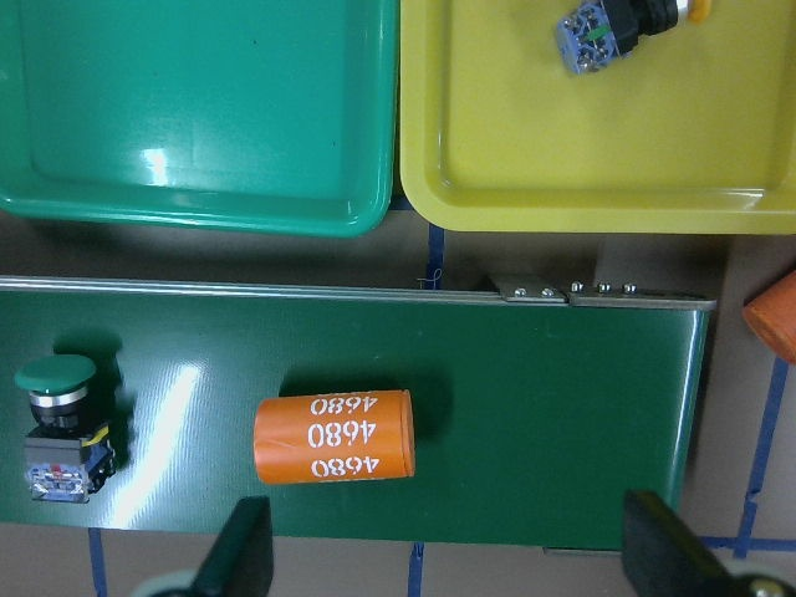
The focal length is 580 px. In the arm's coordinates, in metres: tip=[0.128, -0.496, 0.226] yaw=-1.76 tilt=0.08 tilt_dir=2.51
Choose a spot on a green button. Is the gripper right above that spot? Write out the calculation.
Green button: pixel (56, 373)
Where the gripper would land: (432, 351)
Gap right in the image ≈ -0.203 m
Gap up in the image ≈ -0.006 m
Image right, in the arm's axes = (cos(yaw), sin(yaw)) = (cos(-1.76), sin(-1.76)) = (-0.188, -0.982)
Image up, in the arm's axes = (-sin(yaw), cos(yaw)) = (0.982, -0.188)
Move = gap right × image right + gap up × image up = -0.203 × (-0.188, -0.982) + (-0.006) × (0.982, -0.188) = (0.032, 0.200) m
Goal = tip + move = (0.128, -0.496) + (0.032, 0.200) = (0.160, -0.296) m
Distance to move = √(0.032² + 0.200²) = 0.203 m
Lined up (within 0.02 m)? 0.203 ≥ 0.02, so no
